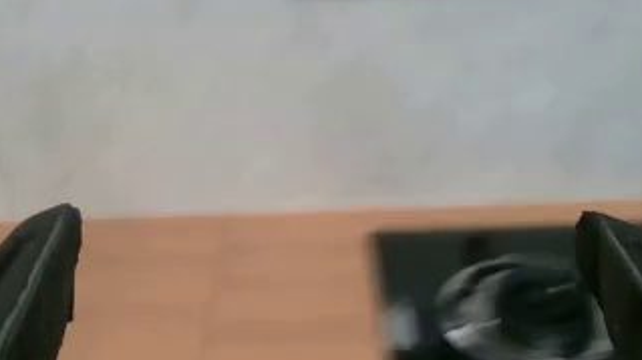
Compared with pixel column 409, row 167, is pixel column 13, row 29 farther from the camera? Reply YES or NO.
NO
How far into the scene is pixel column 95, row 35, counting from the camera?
806 mm
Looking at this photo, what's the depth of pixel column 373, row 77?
851 mm
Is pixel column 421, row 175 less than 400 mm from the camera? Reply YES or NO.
NO
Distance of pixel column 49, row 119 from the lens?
859 mm
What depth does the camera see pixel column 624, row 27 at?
842 mm
